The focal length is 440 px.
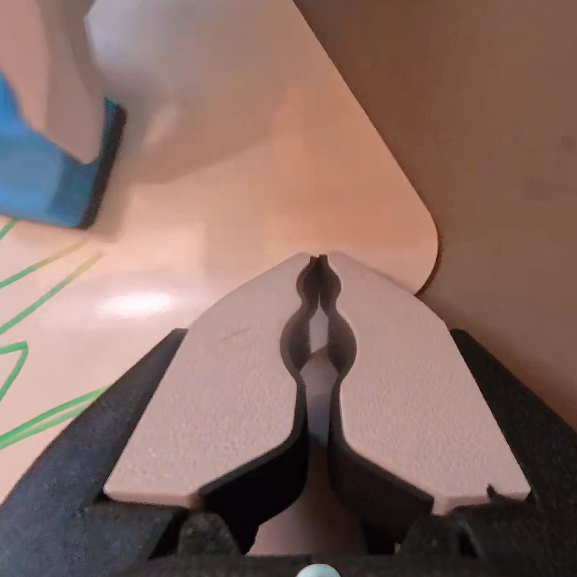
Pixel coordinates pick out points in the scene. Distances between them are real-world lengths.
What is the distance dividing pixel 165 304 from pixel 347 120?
0.09m

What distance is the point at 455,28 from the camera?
0.15m

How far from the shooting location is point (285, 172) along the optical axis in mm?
158

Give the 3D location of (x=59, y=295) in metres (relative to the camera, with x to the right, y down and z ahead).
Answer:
(-0.082, 0.002, 0.169)

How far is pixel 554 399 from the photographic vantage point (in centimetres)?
12.7

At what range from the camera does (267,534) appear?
140mm

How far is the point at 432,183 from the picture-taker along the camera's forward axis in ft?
0.48

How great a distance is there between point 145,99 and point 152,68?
1.3 cm

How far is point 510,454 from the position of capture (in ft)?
0.22

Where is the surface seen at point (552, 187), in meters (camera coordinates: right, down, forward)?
(0.086, -0.033, 0.137)

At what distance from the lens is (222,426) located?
0.07m

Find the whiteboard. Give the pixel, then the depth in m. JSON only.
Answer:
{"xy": [228, 116], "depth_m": 0.166}

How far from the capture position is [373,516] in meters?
0.07
